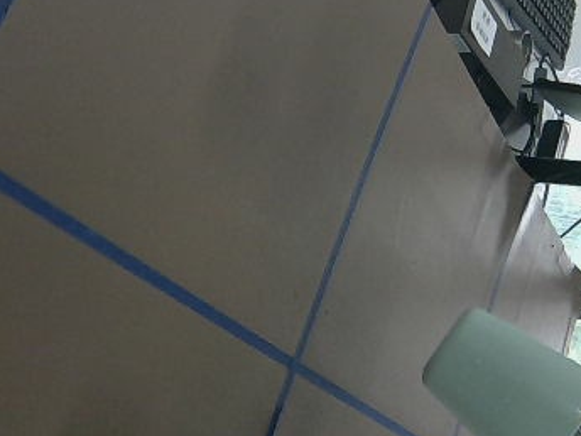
Checking the point at 78,127 against the point at 299,430, the one with less depth is the point at 78,127.
Checking the point at 358,379 against the point at 260,100, the one with less depth is the point at 260,100.
Checking the point at 548,256 against the point at 374,404, the one with less depth is the point at 374,404.
